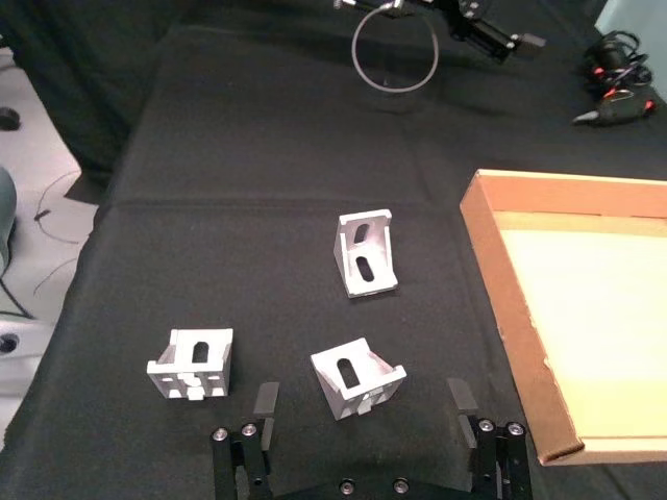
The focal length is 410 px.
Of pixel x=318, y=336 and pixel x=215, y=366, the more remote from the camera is pixel x=318, y=336.
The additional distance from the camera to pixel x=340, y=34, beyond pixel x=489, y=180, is 6.8 in.
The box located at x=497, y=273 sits 11.1 in from the camera.
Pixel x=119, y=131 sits 43.7 in from the camera.
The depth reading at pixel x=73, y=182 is 48.6 in.
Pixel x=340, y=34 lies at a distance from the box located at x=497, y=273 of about 14.1 in.
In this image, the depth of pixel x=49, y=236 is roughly 43.9 in.
